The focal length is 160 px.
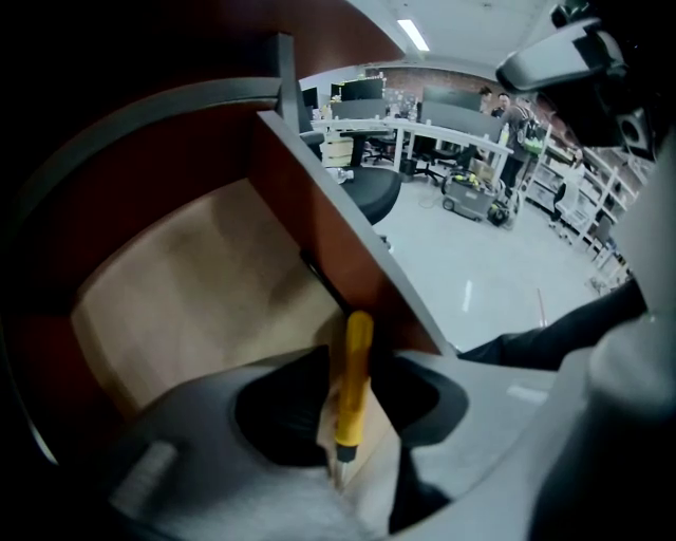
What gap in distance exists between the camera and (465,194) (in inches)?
47.28

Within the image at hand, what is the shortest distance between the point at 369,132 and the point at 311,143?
55.2 centimetres

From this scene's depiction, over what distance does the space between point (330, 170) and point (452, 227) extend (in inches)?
45.14

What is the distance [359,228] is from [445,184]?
184.3 cm

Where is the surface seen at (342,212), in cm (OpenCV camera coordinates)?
(-0.1, -2.7, 7.8)

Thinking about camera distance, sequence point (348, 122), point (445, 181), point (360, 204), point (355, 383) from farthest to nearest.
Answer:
1. point (348, 122)
2. point (445, 181)
3. point (360, 204)
4. point (355, 383)

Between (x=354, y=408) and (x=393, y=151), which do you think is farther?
(x=393, y=151)

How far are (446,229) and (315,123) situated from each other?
2.26 metres

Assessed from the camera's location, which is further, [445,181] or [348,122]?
[348,122]

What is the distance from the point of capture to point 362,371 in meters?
0.09

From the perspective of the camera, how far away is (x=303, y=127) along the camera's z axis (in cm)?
60.3

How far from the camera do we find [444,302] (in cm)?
74.1

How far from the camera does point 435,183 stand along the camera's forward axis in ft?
6.29

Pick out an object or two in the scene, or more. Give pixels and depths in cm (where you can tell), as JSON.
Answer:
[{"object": "open drawer", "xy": [201, 284]}, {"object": "yellow screwdriver", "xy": [352, 391], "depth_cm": 9.2}]

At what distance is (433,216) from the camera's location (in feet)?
4.27

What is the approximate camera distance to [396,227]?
45.55 inches

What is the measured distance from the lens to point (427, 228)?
1164mm

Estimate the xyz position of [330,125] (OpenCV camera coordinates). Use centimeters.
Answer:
(-21.1, -196.3, 176.8)
